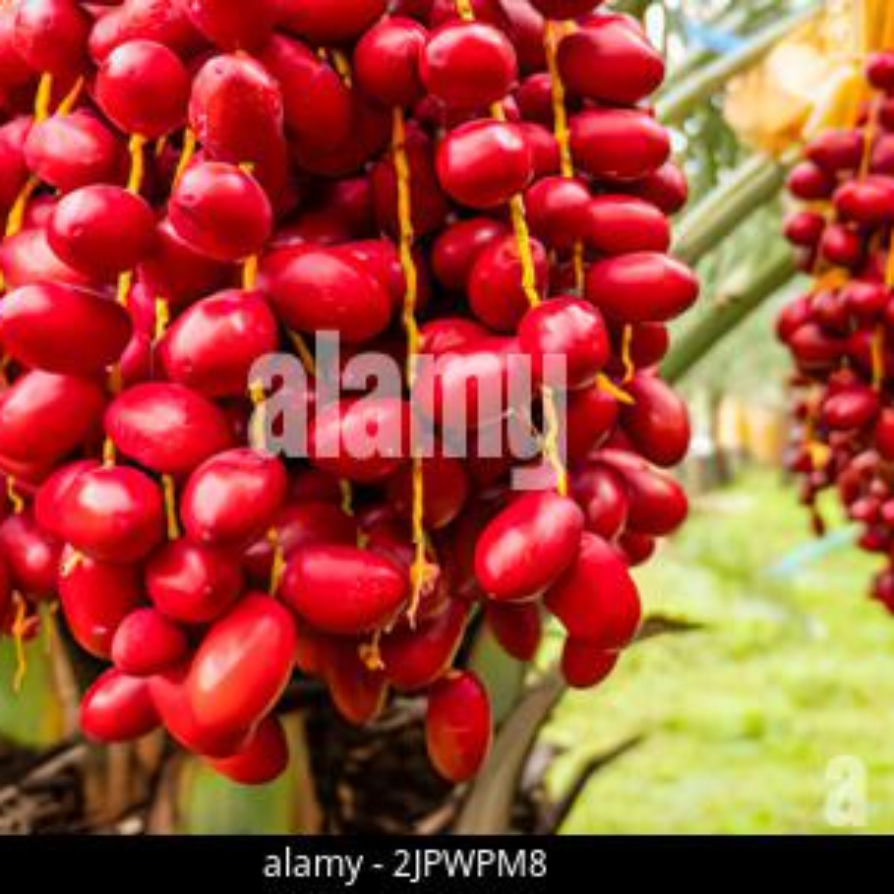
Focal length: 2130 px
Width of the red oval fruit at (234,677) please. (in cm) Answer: approx. 2.2 cm
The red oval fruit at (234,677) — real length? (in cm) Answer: approx. 3.9 cm
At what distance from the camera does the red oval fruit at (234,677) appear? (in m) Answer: approx. 0.495 m
